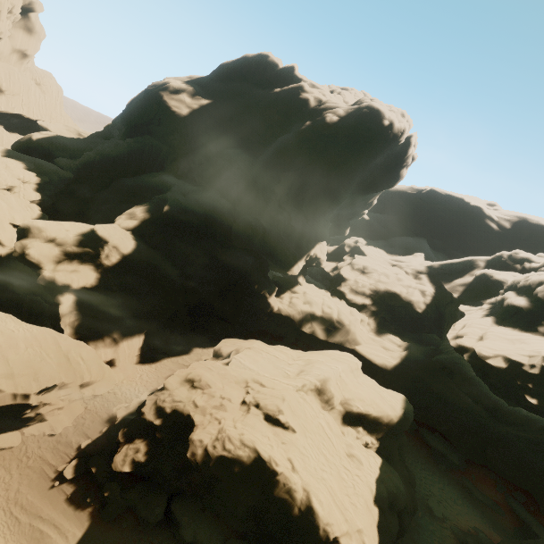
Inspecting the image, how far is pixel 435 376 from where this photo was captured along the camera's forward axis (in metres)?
34.3

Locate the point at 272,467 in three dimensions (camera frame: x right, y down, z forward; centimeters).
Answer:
(3, 1072, 1561)

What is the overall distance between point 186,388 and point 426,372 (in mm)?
28777

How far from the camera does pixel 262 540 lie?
15.5 meters

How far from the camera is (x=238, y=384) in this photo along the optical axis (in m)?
20.9

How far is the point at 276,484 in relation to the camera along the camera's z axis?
49.9 feet

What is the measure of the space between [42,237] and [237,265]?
18.1 m

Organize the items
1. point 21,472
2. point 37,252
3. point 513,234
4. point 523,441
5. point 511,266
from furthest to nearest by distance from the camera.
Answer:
point 513,234
point 511,266
point 523,441
point 37,252
point 21,472

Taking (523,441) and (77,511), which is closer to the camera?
(77,511)

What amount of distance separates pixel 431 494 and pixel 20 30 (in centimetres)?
12237

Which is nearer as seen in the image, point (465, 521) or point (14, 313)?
point (465, 521)

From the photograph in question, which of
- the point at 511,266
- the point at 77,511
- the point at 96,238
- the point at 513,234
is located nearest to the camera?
the point at 77,511

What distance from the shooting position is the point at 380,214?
67.2 metres

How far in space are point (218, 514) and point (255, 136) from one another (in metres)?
44.5

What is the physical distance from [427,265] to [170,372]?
43.8 meters

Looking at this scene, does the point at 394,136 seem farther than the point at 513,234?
No

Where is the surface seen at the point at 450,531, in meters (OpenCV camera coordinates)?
(14.31, 20.77, 22.97)

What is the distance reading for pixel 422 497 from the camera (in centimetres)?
2493

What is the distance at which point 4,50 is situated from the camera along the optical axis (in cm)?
7128

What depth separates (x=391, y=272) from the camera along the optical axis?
46987 millimetres

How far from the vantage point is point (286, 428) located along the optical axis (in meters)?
17.6

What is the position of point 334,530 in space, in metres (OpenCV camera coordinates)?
(3.12, 12.94, 14.29)

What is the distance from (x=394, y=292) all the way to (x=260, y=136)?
3155 centimetres
